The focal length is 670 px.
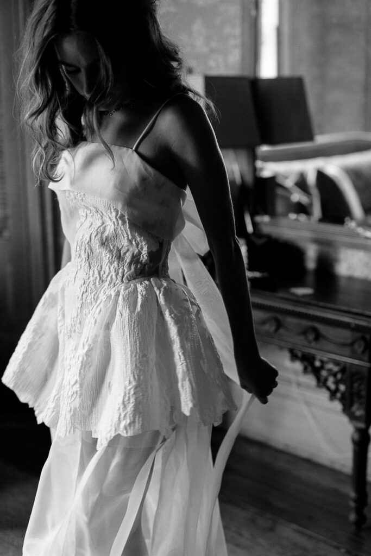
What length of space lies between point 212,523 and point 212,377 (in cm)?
37

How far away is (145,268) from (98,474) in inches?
15.8

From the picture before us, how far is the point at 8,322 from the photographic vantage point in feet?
9.16

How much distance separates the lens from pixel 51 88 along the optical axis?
52.0 inches

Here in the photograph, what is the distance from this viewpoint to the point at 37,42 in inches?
48.2

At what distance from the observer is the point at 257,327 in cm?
223

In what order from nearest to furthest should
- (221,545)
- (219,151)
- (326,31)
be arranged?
1. (219,151)
2. (221,545)
3. (326,31)

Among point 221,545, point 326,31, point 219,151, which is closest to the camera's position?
point 219,151

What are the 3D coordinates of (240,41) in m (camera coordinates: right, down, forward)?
(0.22, -0.94, 2.67)

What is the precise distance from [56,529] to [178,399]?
445 millimetres

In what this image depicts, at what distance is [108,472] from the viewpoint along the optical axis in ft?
4.18

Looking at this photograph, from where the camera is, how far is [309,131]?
248 centimetres

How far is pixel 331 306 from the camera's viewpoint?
203cm

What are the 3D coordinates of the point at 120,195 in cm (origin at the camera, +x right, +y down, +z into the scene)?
(-12, -15, 123)

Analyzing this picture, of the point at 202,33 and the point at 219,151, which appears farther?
the point at 202,33

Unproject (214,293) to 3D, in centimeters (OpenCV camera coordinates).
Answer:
(6, 3, 146)

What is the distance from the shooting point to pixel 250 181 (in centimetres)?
268

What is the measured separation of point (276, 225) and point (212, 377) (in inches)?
56.4

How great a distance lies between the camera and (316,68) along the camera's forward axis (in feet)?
8.05

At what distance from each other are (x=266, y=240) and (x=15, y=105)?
1.06 m

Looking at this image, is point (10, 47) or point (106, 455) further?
point (10, 47)

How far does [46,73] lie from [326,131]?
1.45m

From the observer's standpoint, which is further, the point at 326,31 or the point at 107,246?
the point at 326,31
